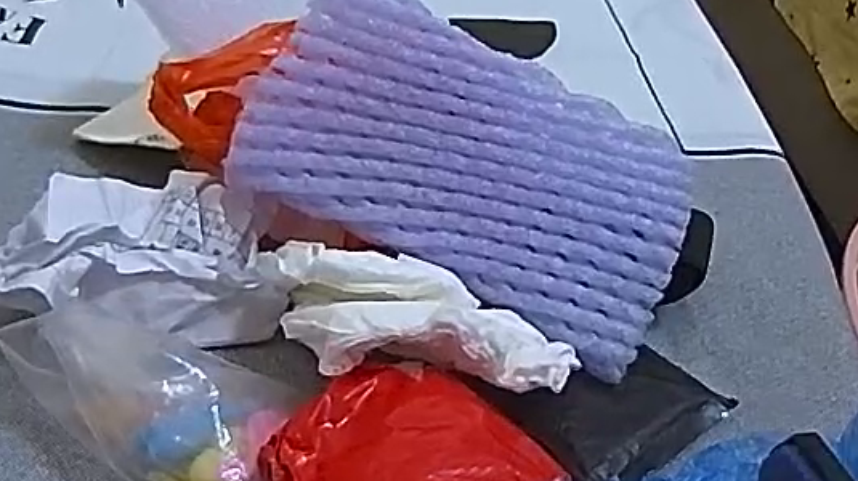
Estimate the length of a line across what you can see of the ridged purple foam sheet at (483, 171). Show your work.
Physical span ≈ 14.2 cm
Opposite edges: (276, 62), (670, 270)
Apparent span = √((670 - 276)² + (270 - 62)²) = 446 px
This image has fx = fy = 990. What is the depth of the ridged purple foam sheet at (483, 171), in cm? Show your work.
Depth = focal length × physical span / apparent span = 990 × 14.2 / 446 = 31.5 cm
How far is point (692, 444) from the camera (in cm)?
28.1
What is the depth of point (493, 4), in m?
0.532
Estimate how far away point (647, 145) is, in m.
0.318
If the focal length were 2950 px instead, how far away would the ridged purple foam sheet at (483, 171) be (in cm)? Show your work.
Depth = focal length × physical span / apparent span = 2950 × 14.2 / 446 = 93.9 cm
